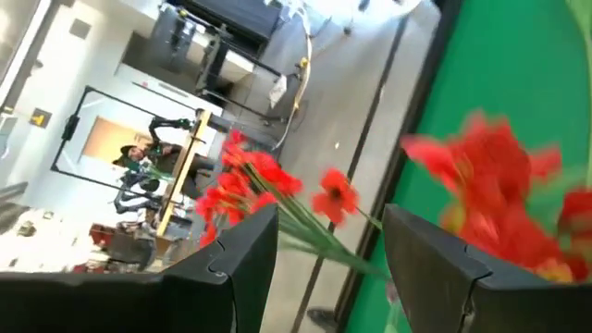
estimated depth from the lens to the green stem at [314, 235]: 0.305 m
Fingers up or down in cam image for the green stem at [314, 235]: Down
